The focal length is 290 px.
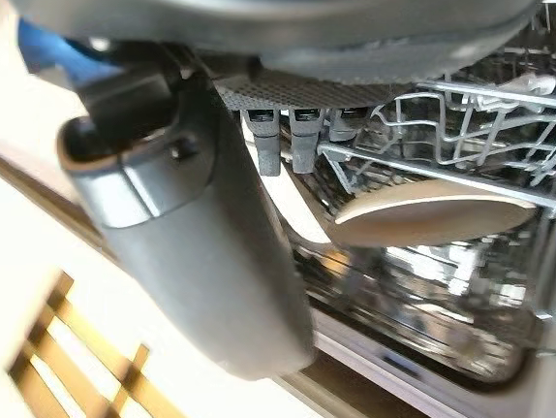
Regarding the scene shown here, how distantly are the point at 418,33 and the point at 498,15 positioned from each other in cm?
1.2

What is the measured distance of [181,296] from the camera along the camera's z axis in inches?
2.59

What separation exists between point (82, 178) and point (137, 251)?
0.055 ft

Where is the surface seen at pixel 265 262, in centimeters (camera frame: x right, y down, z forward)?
(-0.3, 1.2, 6.9)

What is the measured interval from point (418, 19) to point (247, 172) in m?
0.04

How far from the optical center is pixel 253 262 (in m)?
0.07

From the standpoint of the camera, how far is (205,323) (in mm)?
71

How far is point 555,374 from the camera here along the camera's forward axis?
0.593 feet

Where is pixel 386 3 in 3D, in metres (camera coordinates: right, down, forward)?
(0.016, -0.030, 0.044)

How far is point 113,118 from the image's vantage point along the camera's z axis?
53mm

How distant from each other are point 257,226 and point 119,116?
0.03 m

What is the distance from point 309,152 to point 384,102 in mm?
72

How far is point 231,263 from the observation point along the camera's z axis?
63 millimetres

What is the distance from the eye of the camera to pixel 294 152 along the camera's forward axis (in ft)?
0.50

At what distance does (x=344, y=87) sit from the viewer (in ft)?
0.24

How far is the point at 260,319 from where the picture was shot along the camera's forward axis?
0.244 ft

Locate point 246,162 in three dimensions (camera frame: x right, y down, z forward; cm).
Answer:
(-0.7, -1.0, 6.5)
